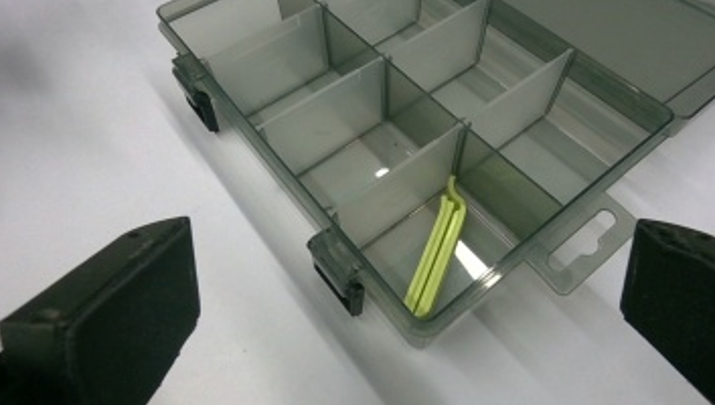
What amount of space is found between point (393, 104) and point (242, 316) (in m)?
0.114

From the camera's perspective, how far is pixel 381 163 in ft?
0.685

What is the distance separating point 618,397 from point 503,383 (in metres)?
0.040

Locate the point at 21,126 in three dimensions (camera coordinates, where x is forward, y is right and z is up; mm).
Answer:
(238, -178, 40)

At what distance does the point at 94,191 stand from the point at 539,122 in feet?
0.715

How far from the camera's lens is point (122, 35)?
274 millimetres

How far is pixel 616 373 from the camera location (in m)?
0.154

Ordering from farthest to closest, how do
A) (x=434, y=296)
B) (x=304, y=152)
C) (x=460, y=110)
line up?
1. (x=460, y=110)
2. (x=304, y=152)
3. (x=434, y=296)

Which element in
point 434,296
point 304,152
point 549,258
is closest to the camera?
point 549,258

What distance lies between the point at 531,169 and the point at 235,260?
138 millimetres

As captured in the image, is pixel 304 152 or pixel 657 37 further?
pixel 657 37

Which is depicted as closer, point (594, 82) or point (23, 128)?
point (594, 82)

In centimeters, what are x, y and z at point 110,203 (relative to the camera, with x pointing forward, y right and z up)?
(20.8, -11.5, 0.0)

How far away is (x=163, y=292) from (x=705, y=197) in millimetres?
219

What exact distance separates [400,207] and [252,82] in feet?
0.318

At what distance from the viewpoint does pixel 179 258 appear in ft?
0.268

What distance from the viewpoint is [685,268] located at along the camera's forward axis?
0.073 metres

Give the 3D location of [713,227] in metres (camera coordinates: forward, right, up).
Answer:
(0.181, 0.152, -0.011)

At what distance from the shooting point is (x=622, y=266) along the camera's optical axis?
175 mm

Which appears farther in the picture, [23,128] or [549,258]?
[23,128]

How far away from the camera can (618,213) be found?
0.150 m

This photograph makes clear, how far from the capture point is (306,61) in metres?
0.227

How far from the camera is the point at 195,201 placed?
20.6 centimetres
